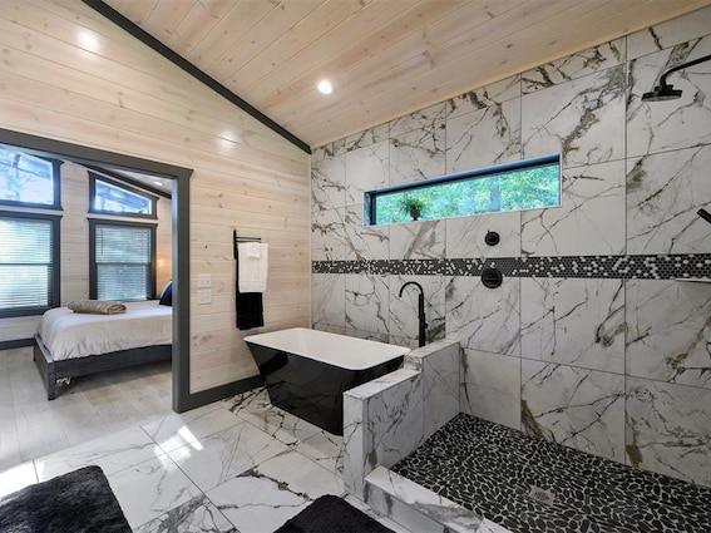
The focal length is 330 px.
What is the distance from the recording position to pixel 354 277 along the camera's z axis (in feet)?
11.3

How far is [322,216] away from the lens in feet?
12.4

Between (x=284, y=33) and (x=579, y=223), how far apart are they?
2.50m

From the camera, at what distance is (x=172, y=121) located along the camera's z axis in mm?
2824

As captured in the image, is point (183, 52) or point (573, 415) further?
point (183, 52)

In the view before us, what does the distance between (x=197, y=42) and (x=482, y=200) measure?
268 cm

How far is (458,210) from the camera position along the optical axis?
283 cm

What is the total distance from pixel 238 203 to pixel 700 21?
11.4ft

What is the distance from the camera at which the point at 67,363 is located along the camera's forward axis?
127 inches

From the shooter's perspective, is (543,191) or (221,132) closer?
(543,191)

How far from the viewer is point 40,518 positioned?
5.49ft

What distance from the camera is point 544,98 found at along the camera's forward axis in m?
2.25

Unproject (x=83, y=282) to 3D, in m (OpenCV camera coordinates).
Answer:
(-4.65, 0.28, 5.66)

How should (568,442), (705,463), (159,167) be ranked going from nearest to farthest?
(705,463) < (568,442) < (159,167)

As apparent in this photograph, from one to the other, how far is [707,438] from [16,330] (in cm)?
792

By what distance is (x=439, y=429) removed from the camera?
2.40 metres

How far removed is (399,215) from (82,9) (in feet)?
9.50

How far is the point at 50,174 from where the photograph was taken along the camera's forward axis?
5.43 metres

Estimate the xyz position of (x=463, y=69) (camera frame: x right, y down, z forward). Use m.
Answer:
(0.81, -1.48, 2.43)

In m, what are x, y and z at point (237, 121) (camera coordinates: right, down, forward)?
(-1.17, -1.44, 3.25)

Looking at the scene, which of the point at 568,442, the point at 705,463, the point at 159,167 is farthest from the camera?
the point at 159,167

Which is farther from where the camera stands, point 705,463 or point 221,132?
point 221,132

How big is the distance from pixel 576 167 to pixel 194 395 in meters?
3.51
